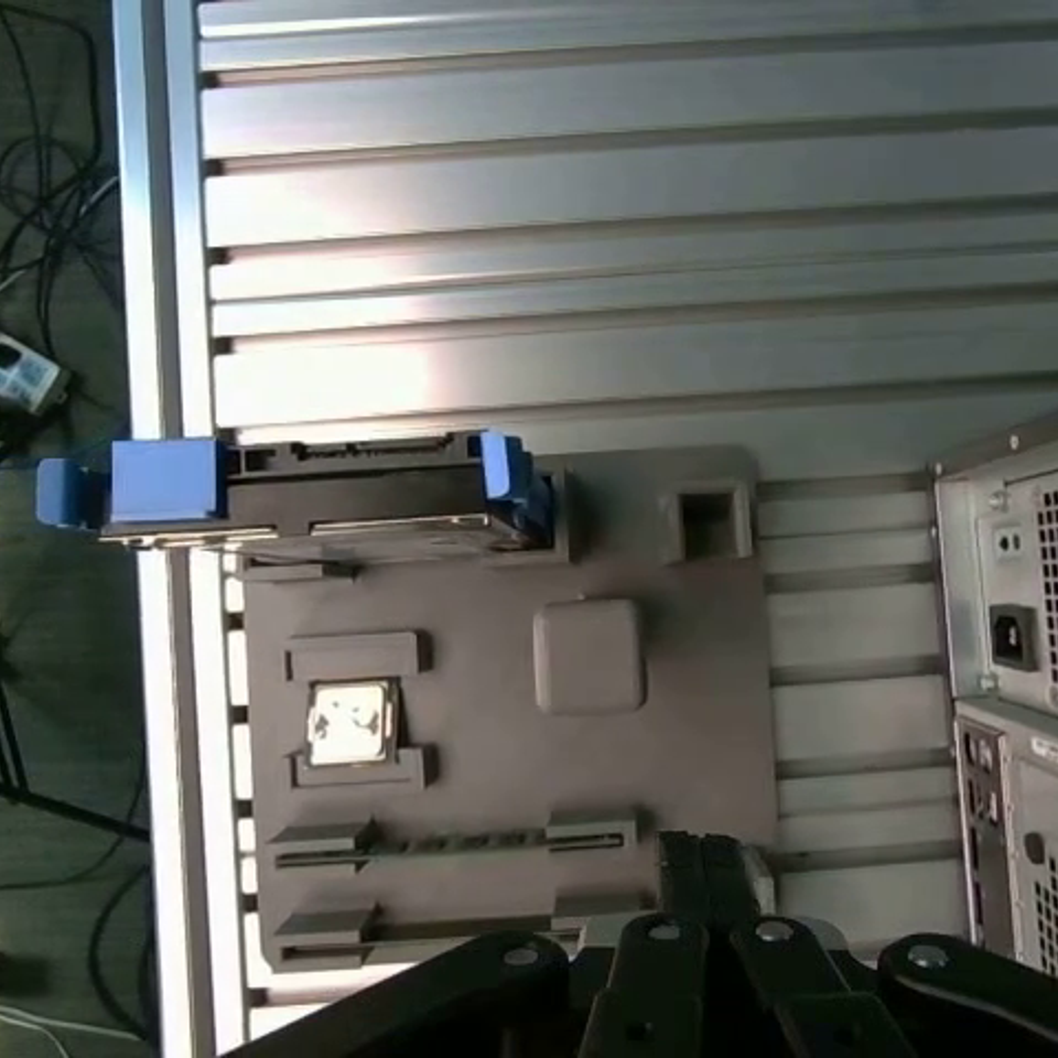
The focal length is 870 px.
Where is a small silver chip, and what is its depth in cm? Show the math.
Pixel: (353, 715)
Opposite edges: (307, 724), (393, 724)
Apparent span = 393 - 307 = 86 px
Real span: about 3.5 cm
Depth = focal length * real span / apparent span = 870 * 3.5 / 86 = 35.4 cm
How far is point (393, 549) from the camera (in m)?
0.302
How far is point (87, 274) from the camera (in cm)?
120.9
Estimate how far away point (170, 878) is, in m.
0.367
